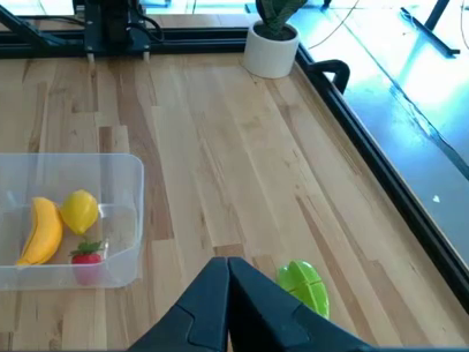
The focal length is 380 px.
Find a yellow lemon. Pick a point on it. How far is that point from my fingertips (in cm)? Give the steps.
Where the fingertips would meet: at (228, 273), depth ≈ 10.9 cm
Yellow lemon: at (81, 212), depth ≈ 43.9 cm
Forward = object depth - fingertip depth = 43.9 - 10.9 = 33.0 cm
Right of the fingertips ≈ -14.1 cm
Down from the fingertips ≈ -1.5 cm
Distance = √(forward² + right² + down²) = √(33.0² + (-14.1)² + (-1.5)²) = 35.9 cm
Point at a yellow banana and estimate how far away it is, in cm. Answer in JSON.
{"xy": [42, 231], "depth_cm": 42.3}
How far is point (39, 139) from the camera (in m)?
0.56
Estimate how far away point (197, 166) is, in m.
0.55
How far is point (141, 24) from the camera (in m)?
0.74
